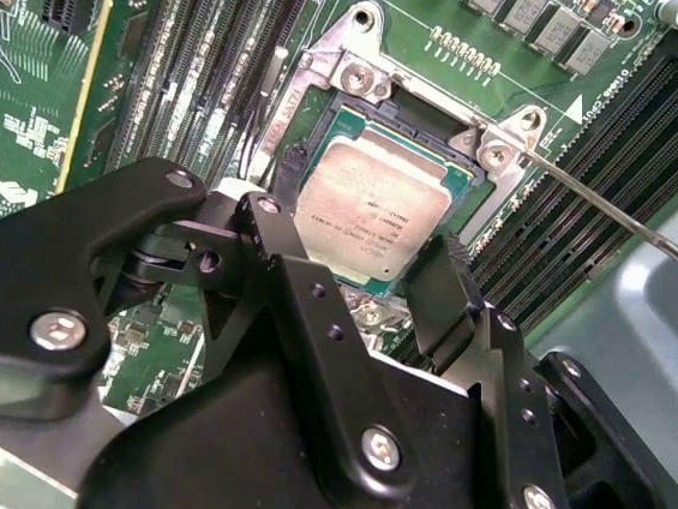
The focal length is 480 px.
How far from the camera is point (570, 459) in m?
0.104

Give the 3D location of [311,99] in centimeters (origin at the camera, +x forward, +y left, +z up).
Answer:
(13.2, 0.8, 4.4)

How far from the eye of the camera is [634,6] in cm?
12.0

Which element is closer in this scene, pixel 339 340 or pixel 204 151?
pixel 339 340

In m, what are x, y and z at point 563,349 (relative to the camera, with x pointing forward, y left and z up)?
(0.177, -0.083, -0.035)

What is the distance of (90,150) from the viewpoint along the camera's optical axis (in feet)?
0.388

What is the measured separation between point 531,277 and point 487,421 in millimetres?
93

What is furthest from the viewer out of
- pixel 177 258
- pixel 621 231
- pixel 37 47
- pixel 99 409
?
pixel 621 231

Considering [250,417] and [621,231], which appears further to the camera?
[621,231]

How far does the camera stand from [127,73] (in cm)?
12.0

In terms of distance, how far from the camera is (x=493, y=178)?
14.5 cm

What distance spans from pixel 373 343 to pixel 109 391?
0.118m

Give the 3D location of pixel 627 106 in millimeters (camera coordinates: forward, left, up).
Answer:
(130, -79, 41)

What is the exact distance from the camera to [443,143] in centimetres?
14.0

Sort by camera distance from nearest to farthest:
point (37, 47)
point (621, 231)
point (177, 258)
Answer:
point (177, 258), point (37, 47), point (621, 231)

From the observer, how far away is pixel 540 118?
136 millimetres

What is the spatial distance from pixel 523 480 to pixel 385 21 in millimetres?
108

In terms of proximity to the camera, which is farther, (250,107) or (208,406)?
(250,107)

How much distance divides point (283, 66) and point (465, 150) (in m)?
0.058

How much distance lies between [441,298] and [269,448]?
0.084m

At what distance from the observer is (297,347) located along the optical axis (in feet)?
0.251

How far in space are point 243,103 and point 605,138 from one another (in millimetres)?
104

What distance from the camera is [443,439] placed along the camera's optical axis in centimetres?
8.1
